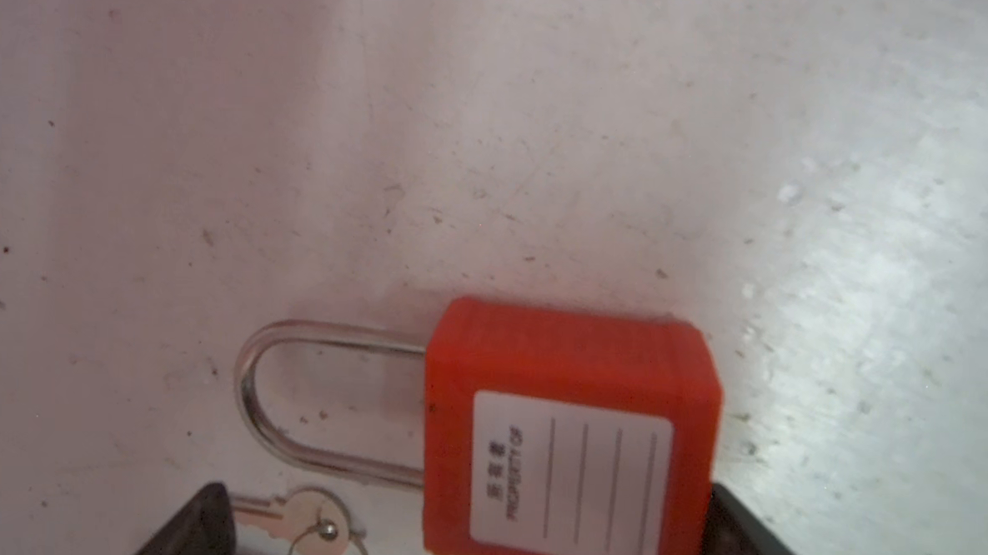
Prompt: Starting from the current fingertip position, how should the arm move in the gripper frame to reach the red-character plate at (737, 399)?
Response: not in the image

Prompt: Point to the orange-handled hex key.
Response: not in the image

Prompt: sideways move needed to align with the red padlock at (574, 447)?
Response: right by 0.7 in

